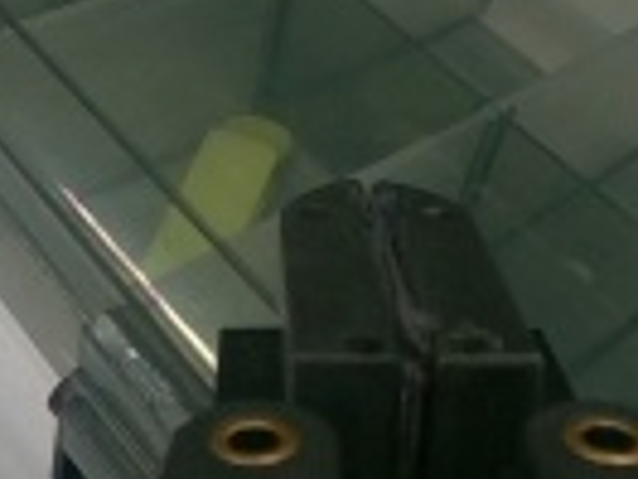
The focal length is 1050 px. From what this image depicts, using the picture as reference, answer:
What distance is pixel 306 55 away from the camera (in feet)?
0.60

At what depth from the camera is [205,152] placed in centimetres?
18.0

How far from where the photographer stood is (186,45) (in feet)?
0.57

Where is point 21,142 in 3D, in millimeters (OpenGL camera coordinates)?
(-37, 12, -129)

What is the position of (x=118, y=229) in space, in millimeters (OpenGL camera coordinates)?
(-23, 1, -121)

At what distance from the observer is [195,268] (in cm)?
11.3

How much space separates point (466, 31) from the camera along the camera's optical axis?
23.0 centimetres

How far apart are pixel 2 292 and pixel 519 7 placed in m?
0.13

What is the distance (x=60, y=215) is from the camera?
123 mm

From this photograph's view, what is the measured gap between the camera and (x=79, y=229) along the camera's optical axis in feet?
0.40

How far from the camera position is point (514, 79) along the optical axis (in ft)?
0.74

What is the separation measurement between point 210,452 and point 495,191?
90mm

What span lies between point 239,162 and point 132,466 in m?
0.07

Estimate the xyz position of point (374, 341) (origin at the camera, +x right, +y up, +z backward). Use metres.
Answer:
(0.004, -0.008, -0.082)

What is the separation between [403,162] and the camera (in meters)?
0.14

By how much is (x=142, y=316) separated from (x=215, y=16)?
0.08m

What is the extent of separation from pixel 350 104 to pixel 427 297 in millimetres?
96
